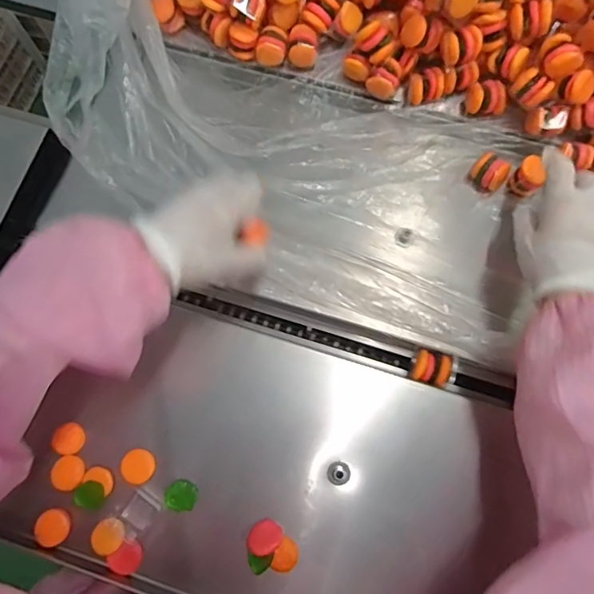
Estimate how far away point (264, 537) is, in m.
0.398
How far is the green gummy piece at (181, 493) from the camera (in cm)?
41.5
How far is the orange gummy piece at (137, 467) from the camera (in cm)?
41.7
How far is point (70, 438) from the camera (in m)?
0.419
